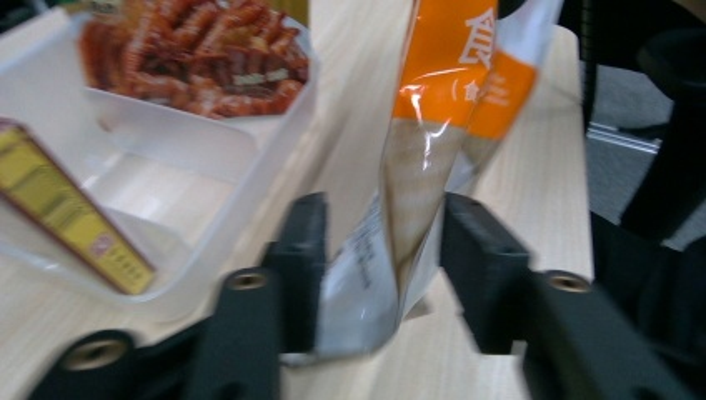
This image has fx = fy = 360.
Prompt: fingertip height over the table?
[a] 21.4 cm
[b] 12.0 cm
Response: [b] 12.0 cm

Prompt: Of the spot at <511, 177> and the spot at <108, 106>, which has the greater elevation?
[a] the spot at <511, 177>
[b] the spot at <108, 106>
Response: [b] the spot at <108, 106>

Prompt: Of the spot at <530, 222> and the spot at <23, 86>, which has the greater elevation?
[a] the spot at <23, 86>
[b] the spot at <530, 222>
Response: [a] the spot at <23, 86>

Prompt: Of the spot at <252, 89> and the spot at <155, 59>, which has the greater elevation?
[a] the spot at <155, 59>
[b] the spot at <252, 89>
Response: [a] the spot at <155, 59>

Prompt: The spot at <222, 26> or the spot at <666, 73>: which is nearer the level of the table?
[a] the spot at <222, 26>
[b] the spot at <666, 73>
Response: [b] the spot at <666, 73>

